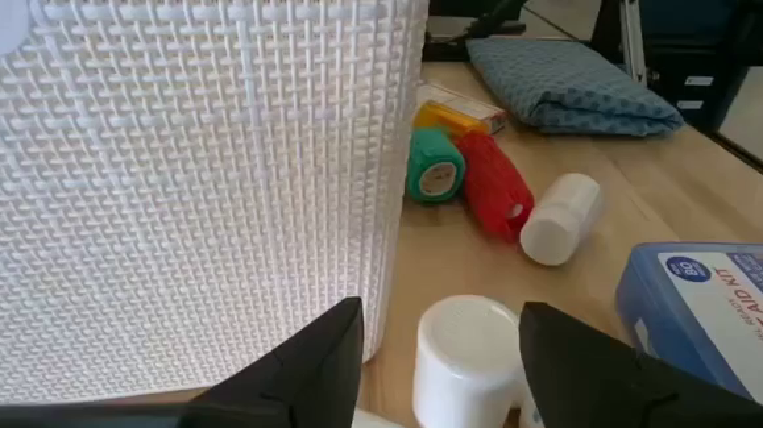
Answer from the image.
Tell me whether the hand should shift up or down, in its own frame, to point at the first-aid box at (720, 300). Down
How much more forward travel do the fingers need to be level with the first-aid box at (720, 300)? 9.0 centimetres
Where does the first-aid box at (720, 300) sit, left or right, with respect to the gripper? Right
